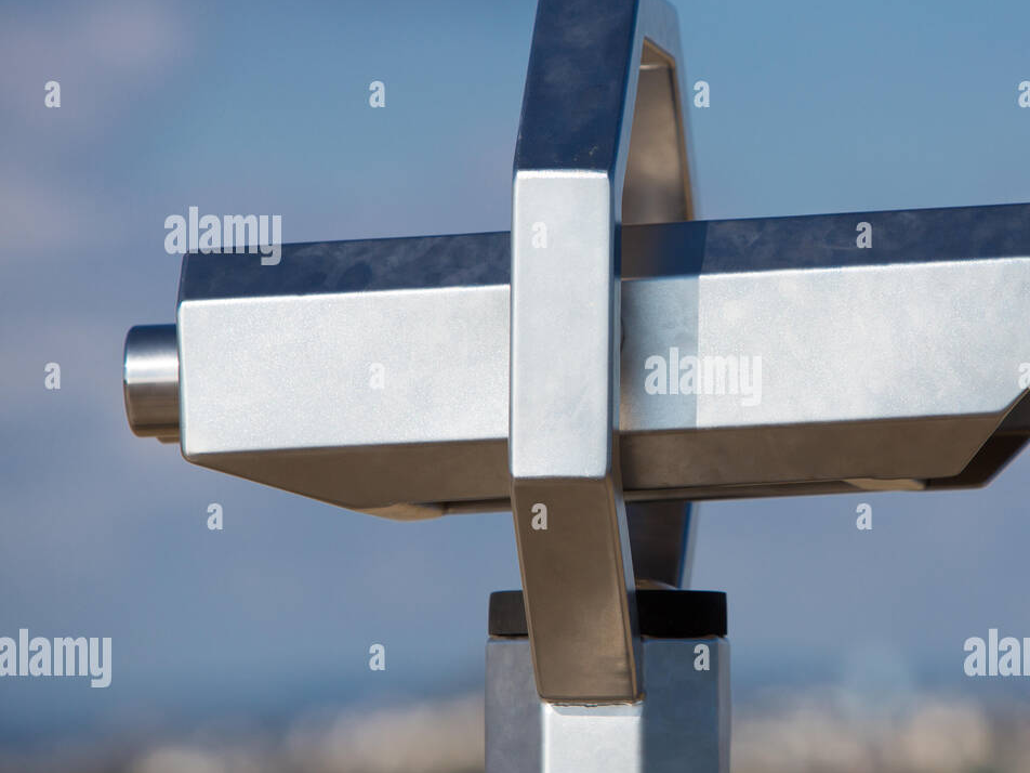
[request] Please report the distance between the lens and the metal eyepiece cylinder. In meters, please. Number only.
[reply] 1.064
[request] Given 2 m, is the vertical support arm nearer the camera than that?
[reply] Yes
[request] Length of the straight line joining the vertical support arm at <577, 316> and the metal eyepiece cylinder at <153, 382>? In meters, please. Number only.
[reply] 0.230
